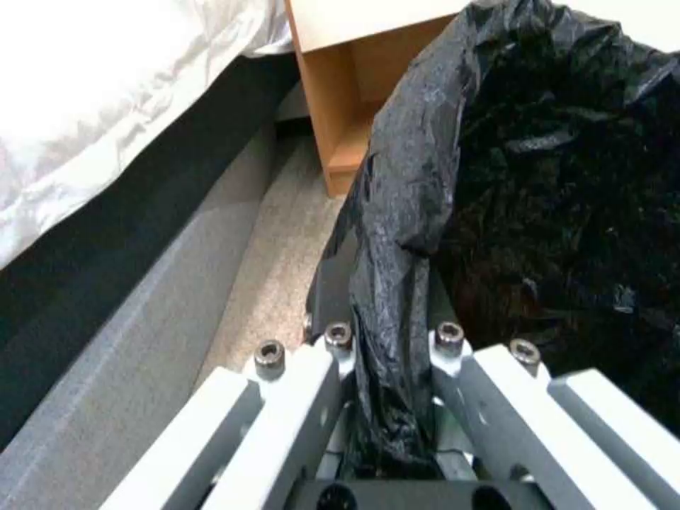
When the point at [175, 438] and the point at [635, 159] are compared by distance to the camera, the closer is the point at [175, 438].
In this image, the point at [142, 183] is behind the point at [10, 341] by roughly 142 millimetres.
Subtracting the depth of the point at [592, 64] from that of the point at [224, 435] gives -75 millimetres.
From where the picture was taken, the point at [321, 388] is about 81 millimetres away.
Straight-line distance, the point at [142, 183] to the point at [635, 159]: 538 millimetres.
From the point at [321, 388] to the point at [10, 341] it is 430 millimetres.
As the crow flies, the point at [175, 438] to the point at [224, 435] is 10 millimetres.
